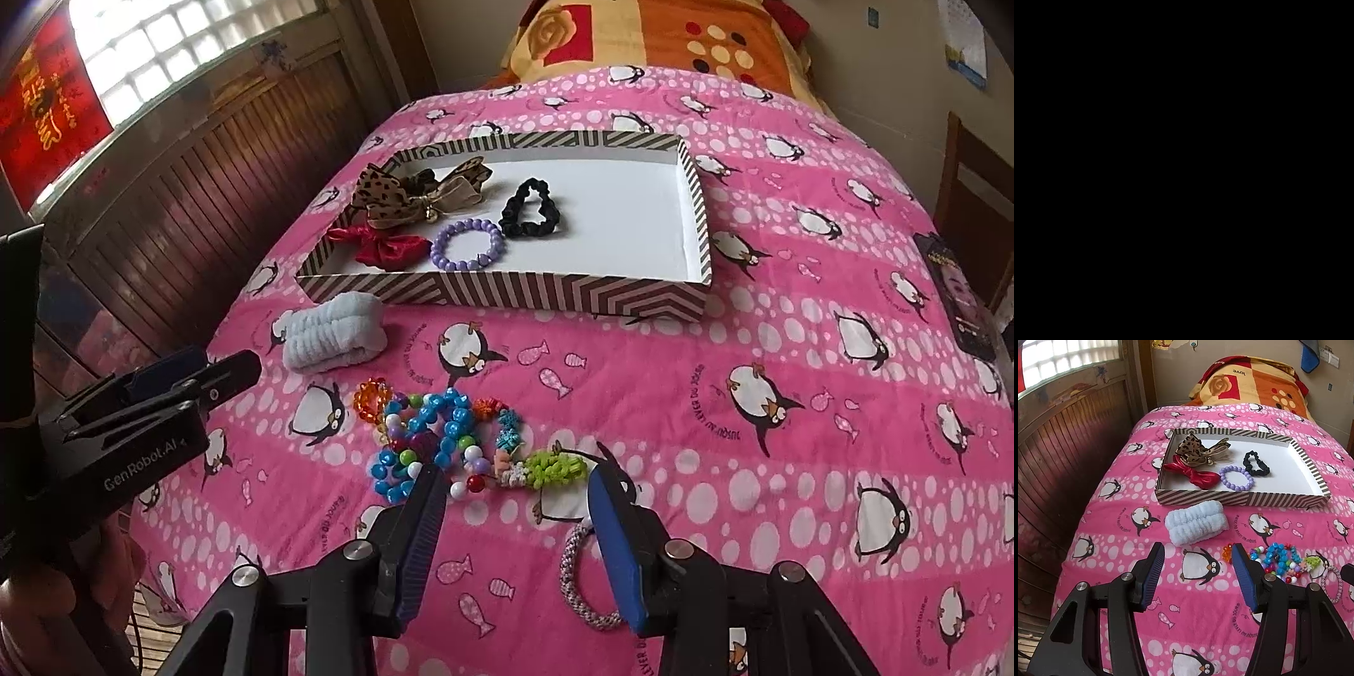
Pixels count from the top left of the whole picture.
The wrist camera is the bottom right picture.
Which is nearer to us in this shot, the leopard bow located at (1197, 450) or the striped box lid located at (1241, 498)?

striped box lid

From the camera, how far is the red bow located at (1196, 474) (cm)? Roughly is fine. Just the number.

28

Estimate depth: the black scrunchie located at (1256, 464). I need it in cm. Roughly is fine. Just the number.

32

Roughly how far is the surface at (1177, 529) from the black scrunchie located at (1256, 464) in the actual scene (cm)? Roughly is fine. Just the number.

24

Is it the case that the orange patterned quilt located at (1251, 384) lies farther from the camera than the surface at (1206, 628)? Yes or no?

Yes

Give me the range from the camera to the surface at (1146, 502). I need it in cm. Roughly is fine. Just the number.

28

